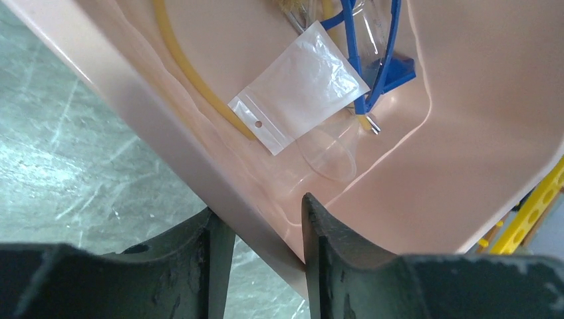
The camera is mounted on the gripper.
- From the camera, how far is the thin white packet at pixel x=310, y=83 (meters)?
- Approximately 0.208 m.
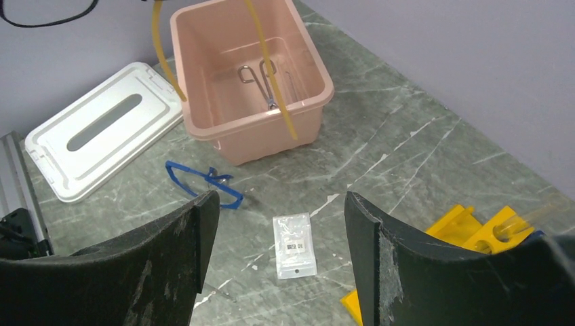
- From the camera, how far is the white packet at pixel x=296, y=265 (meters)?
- Approximately 0.440 m.
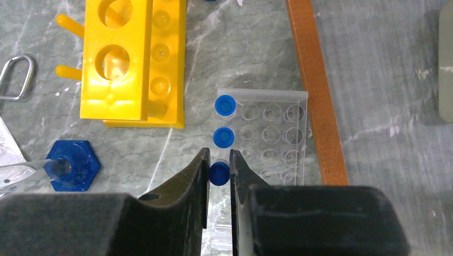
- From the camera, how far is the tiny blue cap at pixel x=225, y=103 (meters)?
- Approximately 0.138 m.
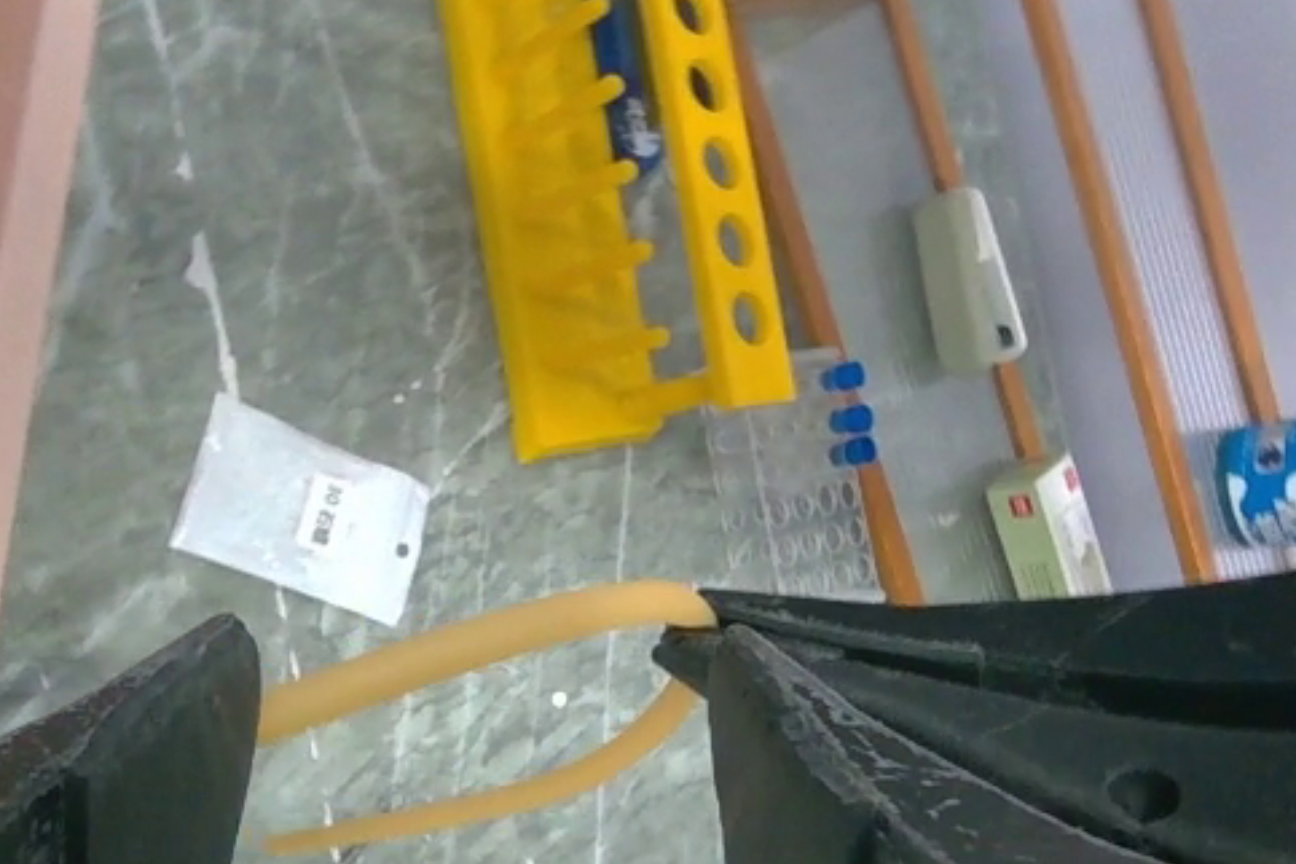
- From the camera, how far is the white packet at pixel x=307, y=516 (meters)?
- Approximately 0.430 m.
